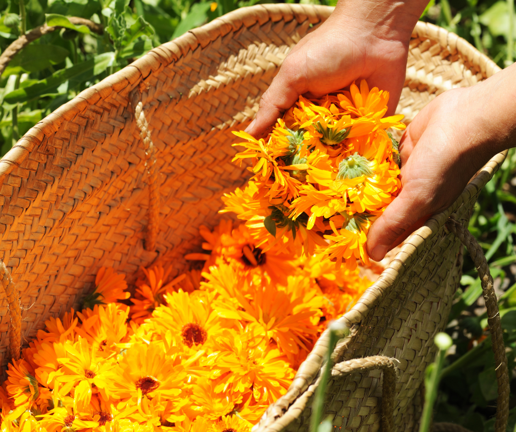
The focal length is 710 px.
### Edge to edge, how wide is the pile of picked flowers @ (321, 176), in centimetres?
11.8 centimetres or so.

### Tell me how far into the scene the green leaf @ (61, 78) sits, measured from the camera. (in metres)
I'd say 0.534 metres.

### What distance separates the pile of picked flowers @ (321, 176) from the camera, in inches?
I'd estimate 16.2 inches.

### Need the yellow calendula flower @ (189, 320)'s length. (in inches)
2.2 inches or so.

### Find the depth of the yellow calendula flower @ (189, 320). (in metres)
That's 0.486 metres.

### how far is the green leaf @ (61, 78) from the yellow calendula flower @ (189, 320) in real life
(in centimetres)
Close to 20.9 centimetres.

